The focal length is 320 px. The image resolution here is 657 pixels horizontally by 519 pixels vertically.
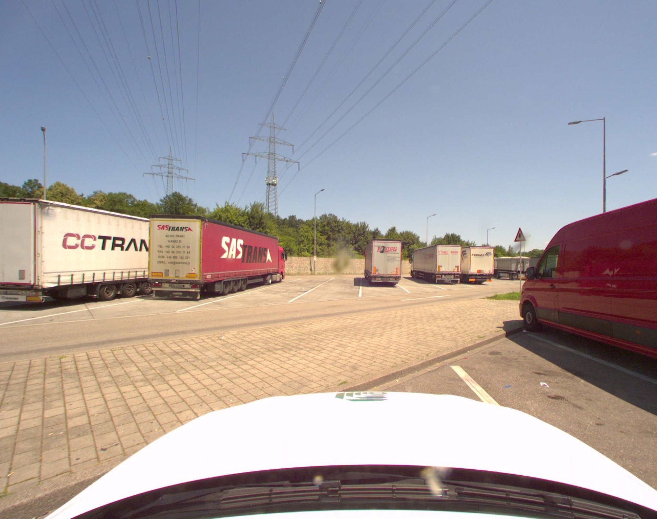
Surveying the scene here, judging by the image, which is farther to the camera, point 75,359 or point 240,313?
point 240,313

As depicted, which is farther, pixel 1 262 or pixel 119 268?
pixel 119 268

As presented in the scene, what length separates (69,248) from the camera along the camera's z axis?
44.7 ft

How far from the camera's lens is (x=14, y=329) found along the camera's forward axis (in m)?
9.41

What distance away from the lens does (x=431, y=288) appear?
25468 mm

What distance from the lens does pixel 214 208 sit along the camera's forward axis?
4438cm

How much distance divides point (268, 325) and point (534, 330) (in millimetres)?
6898

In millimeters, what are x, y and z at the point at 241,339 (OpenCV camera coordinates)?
(-1727, 1605, 6603)

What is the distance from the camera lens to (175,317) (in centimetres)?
1098

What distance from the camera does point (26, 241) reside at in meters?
12.5

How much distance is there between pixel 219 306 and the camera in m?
14.4

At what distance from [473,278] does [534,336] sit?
27144mm

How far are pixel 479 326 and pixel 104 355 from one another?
25.6 feet

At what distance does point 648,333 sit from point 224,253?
1743 centimetres

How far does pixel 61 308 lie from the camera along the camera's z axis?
43.6ft

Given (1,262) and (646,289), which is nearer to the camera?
(646,289)

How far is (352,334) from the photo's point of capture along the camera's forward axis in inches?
272

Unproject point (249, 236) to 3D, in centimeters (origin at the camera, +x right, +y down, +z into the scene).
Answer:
(-515, -148, 2190)

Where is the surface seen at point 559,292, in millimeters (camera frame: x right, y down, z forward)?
(4817, 685, 6202)

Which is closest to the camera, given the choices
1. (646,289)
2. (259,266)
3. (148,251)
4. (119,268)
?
(646,289)

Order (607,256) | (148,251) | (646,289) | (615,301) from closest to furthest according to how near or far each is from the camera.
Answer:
(646,289) < (615,301) < (607,256) < (148,251)

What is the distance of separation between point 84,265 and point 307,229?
40.3 m

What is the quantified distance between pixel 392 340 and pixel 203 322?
5.99 meters
